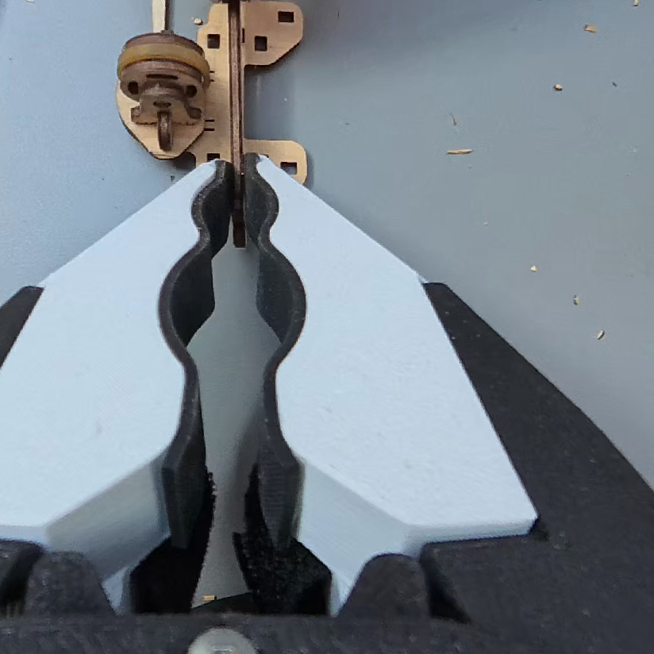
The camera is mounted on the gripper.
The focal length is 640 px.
Question: The surface at 449,363 to the surface at 653,244, how far?
Answer: 11.2 cm

Question: Need depth of the surface at 449,363 from the camera.
Answer: 8.7 cm

Question: How far into the scene is the surface at 539,583, counting from the camera?
Answer: 6.7 cm

Question: Compute the depth of the surface at 231,94 in camera coordinates.
Answer: 15.2 cm

Question: Is it the case that the surface at 398,433 is closer to the camera than the surface at 653,244? (Y/N)
Answer: Y

Question: Tell me which of the surface at 128,50 and the surface at 97,234 is more distant from the lens.
Answer: The surface at 97,234

